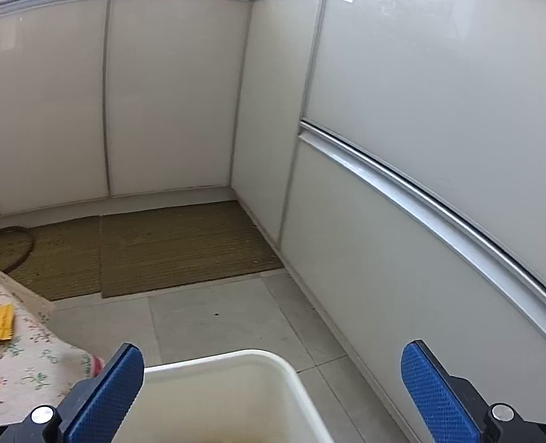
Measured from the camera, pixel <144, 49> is 741 mm away.
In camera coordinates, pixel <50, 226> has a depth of 871 mm.
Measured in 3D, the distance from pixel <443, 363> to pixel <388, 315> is 120 mm.
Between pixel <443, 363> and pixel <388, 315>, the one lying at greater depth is pixel <388, 315>.
